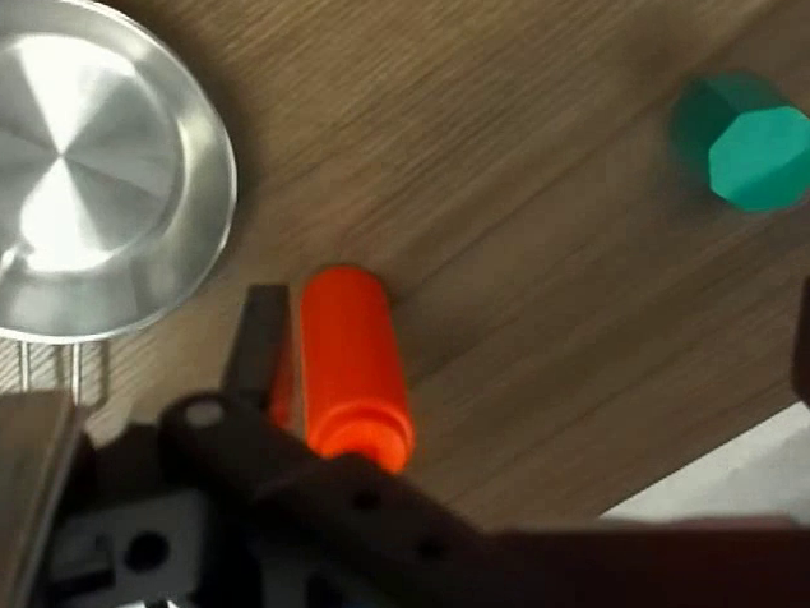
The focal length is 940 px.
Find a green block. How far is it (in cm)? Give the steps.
Pixel: (746, 141)
Edge pixels: (685, 89), (804, 192)
Span in pixels = sqrt((804 - 685)^2 + (192 - 89)^2) = 157 px
True span ≈ 5.6 cm
Distance from the camera = focal length * true span / span in pixels = 940 * 5.6 / 157 = 33.5 cm
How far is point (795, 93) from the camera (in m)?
0.350
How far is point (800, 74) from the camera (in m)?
0.347
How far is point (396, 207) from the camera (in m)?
0.367
